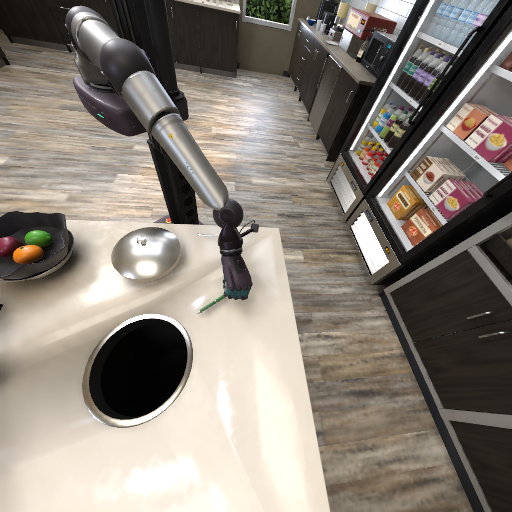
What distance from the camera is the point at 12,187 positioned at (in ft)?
5.898

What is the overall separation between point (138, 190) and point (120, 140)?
3.137 ft

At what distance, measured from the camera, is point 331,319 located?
1.550 metres

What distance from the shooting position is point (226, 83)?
3.891 metres

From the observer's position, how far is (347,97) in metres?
2.322

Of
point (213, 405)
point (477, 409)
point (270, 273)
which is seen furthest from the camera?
point (477, 409)

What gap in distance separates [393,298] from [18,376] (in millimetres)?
1944

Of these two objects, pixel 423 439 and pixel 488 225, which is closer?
pixel 488 225

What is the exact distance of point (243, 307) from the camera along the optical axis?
0.579m

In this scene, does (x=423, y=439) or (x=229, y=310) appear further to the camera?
(x=423, y=439)

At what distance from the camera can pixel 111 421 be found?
1.337 feet

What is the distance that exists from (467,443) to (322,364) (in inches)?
31.19

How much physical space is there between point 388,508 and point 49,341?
1.703m

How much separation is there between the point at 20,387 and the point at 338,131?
3.176m

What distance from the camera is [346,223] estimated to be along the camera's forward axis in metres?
2.041

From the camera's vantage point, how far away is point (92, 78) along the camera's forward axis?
617mm

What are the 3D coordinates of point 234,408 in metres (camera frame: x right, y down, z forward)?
(-0.048, 0.343, 0.449)

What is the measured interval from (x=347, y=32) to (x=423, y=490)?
4.629m

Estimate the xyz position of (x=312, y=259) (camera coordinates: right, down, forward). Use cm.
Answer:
(52.1, 3.2, 184.3)

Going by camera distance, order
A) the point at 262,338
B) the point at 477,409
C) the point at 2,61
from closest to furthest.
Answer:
the point at 262,338
the point at 477,409
the point at 2,61

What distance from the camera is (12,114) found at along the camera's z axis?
2.380m

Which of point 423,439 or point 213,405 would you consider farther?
point 423,439

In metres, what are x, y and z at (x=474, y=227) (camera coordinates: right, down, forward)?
(1.201, -0.157, 1.097)
